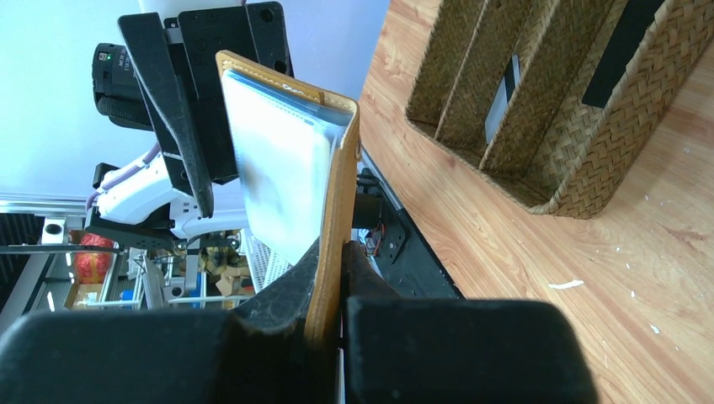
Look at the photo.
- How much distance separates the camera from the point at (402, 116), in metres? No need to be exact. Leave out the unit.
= 0.60
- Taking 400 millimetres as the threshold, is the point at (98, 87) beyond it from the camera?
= No.
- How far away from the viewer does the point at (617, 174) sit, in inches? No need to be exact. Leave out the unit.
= 11
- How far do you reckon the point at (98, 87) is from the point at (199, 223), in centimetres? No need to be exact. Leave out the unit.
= 29
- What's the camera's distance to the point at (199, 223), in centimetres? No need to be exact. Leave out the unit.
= 53
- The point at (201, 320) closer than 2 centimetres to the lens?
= No.
